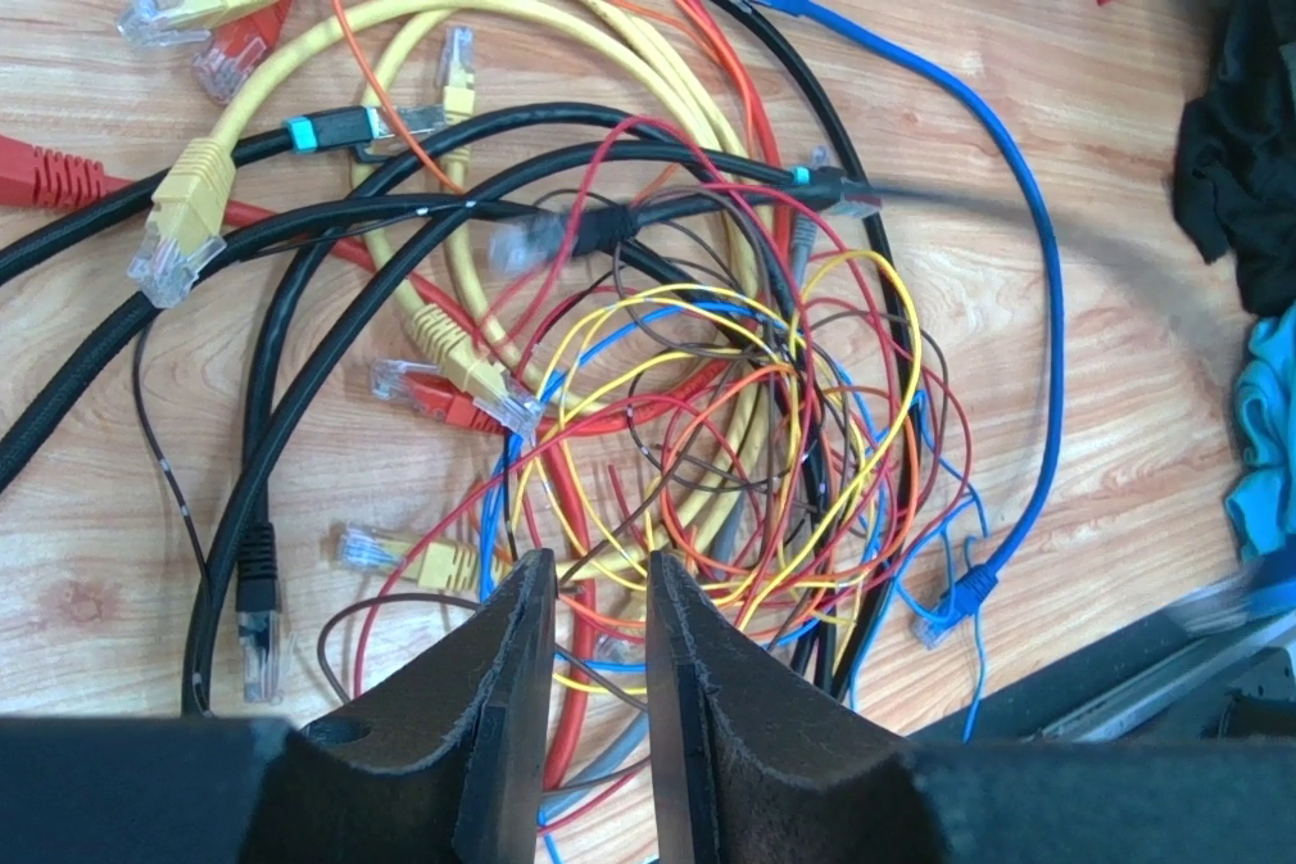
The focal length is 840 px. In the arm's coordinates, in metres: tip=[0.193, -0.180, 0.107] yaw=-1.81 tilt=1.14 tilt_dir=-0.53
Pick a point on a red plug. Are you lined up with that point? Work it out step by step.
Red plug: pixel (8, 171)
Where the gripper would land if it went straight down: (421, 588)
Error right in the image ~ -0.102 m
Error up in the image ~ 0.086 m
Image right, in the arm's axes = (cos(yaw), sin(yaw)) = (cos(-1.81), sin(-1.81)) = (-0.237, -0.972)
Image up, in the arm's axes = (-sin(yaw), cos(yaw)) = (0.972, -0.237)
Move = error right * image right + error up * image up = -0.102 * (-0.237, -0.972) + 0.086 * (0.972, -0.237) = (0.108, 0.079) m
New position = tip + move = (0.193, -0.180) + (0.108, 0.079) = (0.301, -0.101) m
Distance to move = sqrt(0.108**2 + 0.079**2) = 0.134 m
Lined up (within 0.02 m)? 0.134 >= 0.02, so no
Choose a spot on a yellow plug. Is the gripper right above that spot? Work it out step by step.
Yellow plug: pixel (179, 248)
Where the gripper would land if it went straight down: (421, 588)
Error right in the image ~ -0.068 m
Error up in the image ~ 0.070 m
Image right, in the arm's axes = (cos(yaw), sin(yaw)) = (cos(-1.81), sin(-1.81)) = (-0.237, -0.972)
Image up, in the arm's axes = (-sin(yaw), cos(yaw)) = (0.972, -0.237)
Move = error right * image right + error up * image up = -0.068 * (-0.237, -0.972) + 0.070 * (0.972, -0.237) = (0.084, 0.050) m
New position = tip + move = (0.193, -0.180) + (0.084, 0.050) = (0.277, -0.130) m
Distance to move = sqrt(0.084**2 + 0.050**2) = 0.098 m
Lined up (within 0.02 m)? 0.098 >= 0.02, so no
